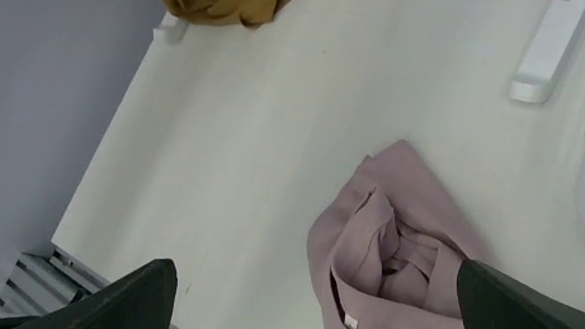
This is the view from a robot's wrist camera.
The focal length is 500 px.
Q1. Please say distance from gripper finger tip until the ribbed pink fabric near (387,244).
A1. 10 in.

